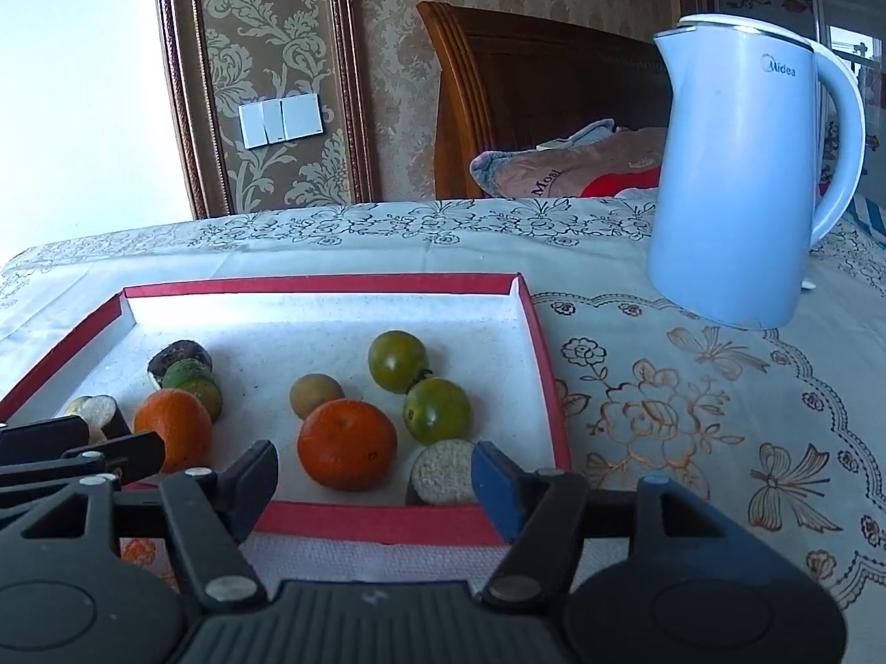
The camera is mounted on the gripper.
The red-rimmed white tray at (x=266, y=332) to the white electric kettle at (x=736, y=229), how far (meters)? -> 0.357m
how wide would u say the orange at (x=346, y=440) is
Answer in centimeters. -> 4.3cm
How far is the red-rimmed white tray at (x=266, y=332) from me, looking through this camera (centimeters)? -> 34.4cm
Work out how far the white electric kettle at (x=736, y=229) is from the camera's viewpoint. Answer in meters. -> 0.275m
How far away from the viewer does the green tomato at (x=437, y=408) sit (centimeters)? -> 22.1cm
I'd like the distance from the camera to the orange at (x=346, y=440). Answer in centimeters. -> 20.4cm
